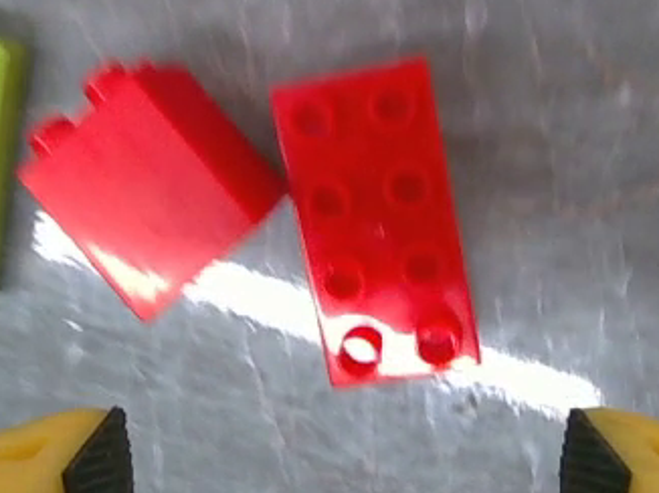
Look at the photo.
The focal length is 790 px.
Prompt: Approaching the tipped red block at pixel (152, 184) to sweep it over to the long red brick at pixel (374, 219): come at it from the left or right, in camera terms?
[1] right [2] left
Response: 2

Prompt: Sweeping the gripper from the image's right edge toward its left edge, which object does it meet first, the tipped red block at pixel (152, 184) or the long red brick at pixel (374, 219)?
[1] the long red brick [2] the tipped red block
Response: 1

